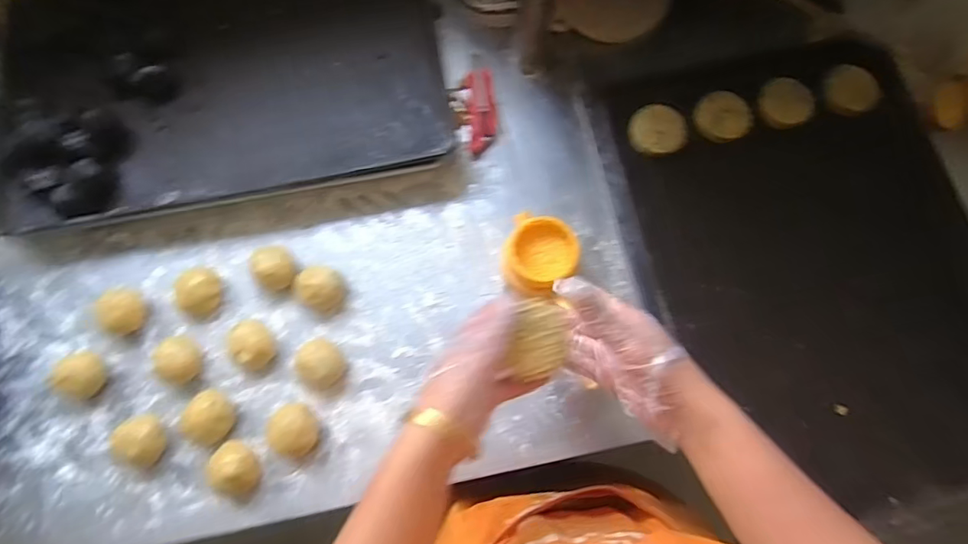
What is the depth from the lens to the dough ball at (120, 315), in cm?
66.1
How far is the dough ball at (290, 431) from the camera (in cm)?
62.8
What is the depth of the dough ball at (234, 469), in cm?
62.1
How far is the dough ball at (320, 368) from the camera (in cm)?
64.4
